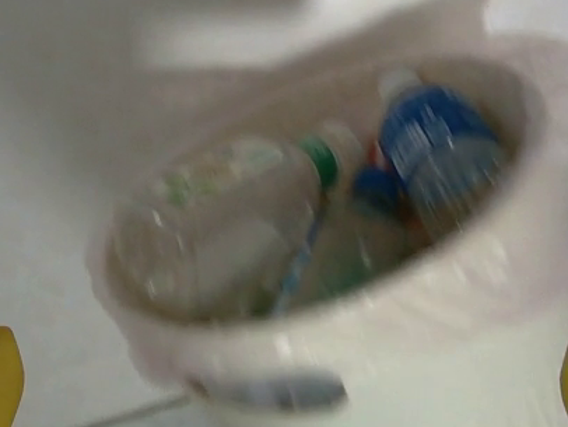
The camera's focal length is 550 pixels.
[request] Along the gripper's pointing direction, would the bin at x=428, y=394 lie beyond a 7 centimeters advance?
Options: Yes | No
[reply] Yes
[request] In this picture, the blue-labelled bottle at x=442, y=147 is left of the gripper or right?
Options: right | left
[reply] right
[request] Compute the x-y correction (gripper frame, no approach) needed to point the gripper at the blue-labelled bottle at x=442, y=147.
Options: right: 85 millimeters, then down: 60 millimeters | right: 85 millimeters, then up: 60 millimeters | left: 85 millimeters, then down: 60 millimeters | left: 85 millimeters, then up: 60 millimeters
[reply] right: 85 millimeters, then down: 60 millimeters
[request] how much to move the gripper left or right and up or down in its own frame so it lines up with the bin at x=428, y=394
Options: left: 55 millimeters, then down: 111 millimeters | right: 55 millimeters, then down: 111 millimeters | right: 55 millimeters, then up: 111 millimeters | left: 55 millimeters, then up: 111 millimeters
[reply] right: 55 millimeters, then down: 111 millimeters
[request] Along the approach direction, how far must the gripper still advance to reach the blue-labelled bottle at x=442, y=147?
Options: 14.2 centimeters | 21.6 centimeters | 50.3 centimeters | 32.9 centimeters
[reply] 21.6 centimeters
